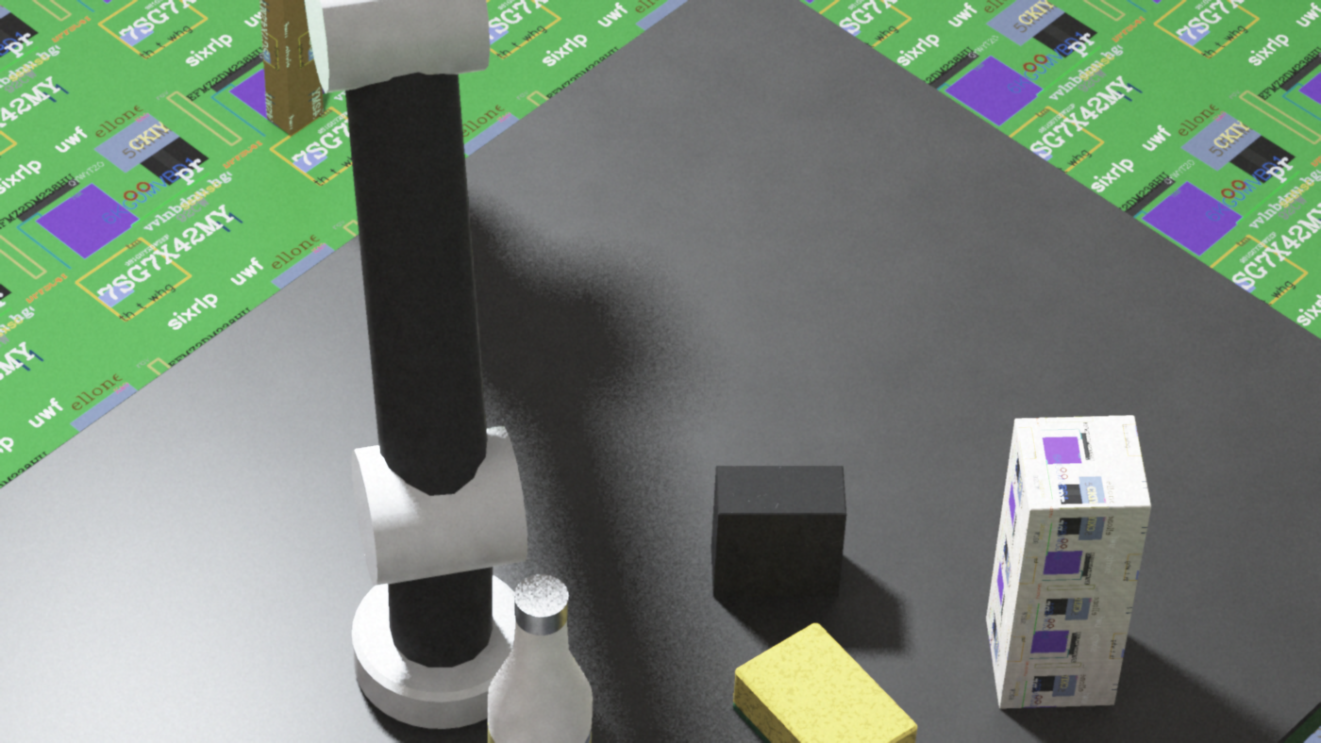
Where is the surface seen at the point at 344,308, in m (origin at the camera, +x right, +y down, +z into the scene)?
(-0.211, -0.042, 2.699)

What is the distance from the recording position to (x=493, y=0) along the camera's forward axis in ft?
13.99

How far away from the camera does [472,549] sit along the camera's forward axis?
2363mm

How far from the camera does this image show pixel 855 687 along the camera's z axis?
245.0 centimetres

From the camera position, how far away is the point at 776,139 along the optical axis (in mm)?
2819

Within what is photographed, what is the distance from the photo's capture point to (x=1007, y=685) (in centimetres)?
247.4

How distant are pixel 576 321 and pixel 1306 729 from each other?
55.8cm

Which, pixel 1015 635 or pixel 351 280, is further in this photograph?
pixel 351 280

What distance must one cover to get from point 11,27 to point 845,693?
2.02 meters

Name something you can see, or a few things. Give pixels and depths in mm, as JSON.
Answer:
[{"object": "bottle", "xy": [540, 673], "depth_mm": 2272}]

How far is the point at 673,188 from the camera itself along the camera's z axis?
2.78 meters

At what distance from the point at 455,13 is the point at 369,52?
5.1 cm

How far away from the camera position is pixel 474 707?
2455 millimetres

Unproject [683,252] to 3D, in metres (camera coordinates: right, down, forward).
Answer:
(0.016, -0.081, 2.743)

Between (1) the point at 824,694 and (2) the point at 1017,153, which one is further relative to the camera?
(2) the point at 1017,153

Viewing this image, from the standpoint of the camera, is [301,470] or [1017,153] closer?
[301,470]

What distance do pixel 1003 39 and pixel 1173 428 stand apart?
164.6 cm

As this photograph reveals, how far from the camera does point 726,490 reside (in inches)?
98.23
